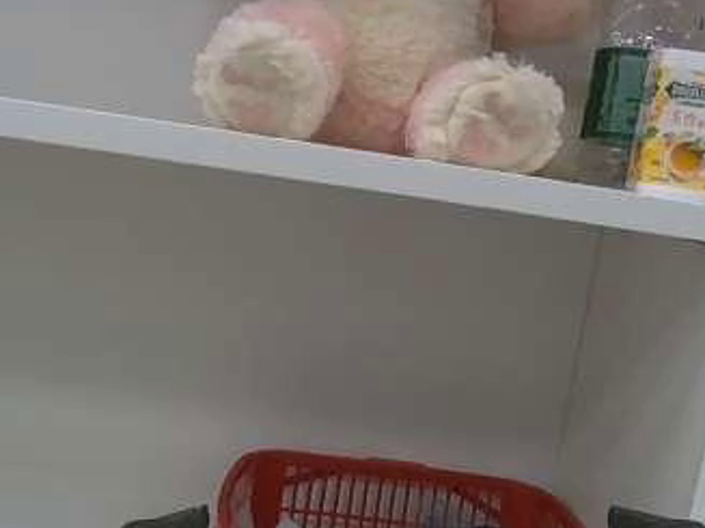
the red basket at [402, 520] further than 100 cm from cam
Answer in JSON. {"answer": false}
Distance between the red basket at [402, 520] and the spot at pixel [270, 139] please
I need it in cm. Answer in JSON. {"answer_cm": 37.6}
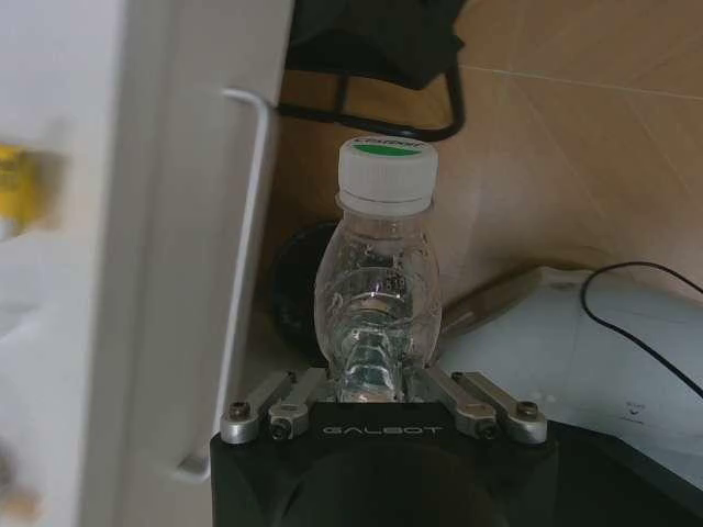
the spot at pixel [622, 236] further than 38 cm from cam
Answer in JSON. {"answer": true}
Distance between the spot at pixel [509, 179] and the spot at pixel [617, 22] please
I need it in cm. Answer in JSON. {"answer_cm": 34.8}
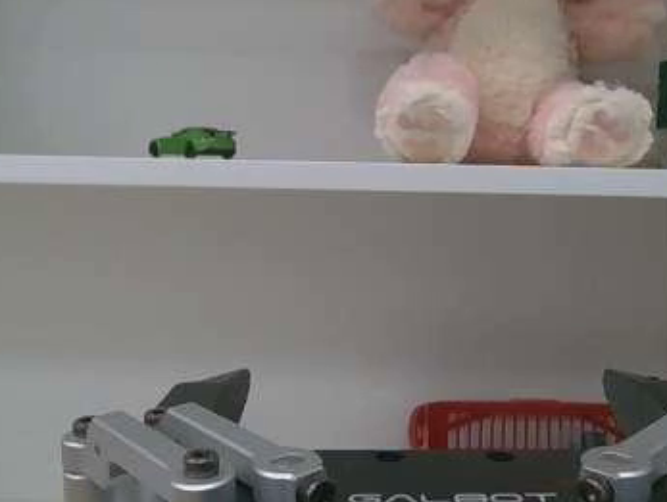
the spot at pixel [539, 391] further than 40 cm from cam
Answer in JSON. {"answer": true}
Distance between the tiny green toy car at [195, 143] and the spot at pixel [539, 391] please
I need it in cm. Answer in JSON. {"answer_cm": 41.3}
